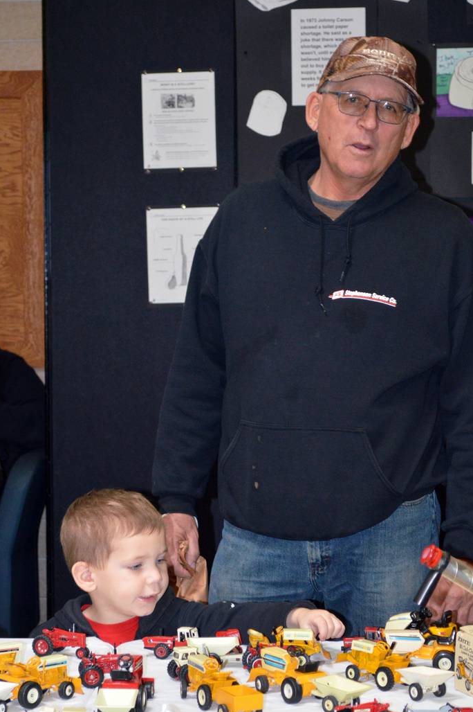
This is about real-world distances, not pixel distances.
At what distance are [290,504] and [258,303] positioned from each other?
42 cm

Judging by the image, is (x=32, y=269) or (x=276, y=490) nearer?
(x=276, y=490)

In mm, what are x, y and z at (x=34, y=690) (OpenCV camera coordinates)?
(-259, 429, 1163)

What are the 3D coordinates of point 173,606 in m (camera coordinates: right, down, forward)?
(-0.12, 0.46, 1.66)

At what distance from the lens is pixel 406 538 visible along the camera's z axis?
71.9 inches

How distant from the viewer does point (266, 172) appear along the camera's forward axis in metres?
2.79

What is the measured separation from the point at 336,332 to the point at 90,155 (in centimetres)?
132

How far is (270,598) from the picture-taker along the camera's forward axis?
6.03 feet

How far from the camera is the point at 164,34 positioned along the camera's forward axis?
9.19 feet

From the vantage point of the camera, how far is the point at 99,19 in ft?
9.19

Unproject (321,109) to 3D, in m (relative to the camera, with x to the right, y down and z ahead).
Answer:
(0.18, -0.51, 1.91)

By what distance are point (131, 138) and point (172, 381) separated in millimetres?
1064

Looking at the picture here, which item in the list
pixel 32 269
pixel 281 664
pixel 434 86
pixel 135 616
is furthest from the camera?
pixel 32 269

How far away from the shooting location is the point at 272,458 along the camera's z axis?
5.96 feet

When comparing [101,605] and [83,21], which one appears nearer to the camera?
[101,605]

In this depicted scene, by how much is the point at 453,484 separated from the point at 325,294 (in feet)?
1.53

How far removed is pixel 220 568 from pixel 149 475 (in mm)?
950

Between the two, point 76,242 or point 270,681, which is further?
point 76,242

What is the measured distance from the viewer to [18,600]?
3.00m

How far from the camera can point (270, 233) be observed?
194 centimetres

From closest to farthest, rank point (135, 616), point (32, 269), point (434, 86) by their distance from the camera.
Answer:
1. point (135, 616)
2. point (434, 86)
3. point (32, 269)

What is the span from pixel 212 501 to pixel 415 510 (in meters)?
1.09

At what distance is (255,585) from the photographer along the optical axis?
1.85 m
